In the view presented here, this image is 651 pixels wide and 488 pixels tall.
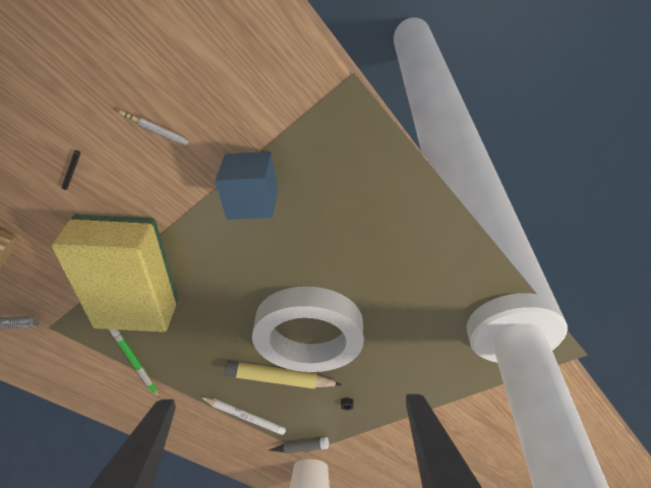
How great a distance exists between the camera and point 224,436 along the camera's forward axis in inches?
25.24

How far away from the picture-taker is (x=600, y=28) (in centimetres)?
106.1

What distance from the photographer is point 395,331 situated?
45.8cm

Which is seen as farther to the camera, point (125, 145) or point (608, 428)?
point (608, 428)

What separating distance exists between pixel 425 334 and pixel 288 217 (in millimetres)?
205

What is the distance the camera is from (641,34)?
1066 mm

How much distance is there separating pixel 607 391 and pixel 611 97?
1.633 m

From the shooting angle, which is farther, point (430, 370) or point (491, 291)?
point (430, 370)

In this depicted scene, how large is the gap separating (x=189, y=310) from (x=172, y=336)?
2.06 inches

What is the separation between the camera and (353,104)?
0.956ft

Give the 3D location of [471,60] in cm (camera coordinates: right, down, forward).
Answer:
(37.1, -46.7, 112.0)

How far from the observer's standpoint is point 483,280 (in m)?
0.401

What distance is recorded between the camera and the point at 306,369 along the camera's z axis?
467mm

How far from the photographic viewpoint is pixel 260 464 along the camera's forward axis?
70.5 centimetres

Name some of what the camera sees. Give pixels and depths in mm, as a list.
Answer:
- sponge (118, 271): 350 mm
- nut (347, 404): 546 mm
- plug (157, 128): 302 mm
- pencil (133, 360): 497 mm
- marker (277, 375): 497 mm
- block (247, 185): 297 mm

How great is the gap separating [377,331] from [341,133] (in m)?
0.231

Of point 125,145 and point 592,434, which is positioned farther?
point 592,434

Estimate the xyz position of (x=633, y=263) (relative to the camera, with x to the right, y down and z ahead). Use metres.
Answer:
(1.107, 0.071, 1.583)
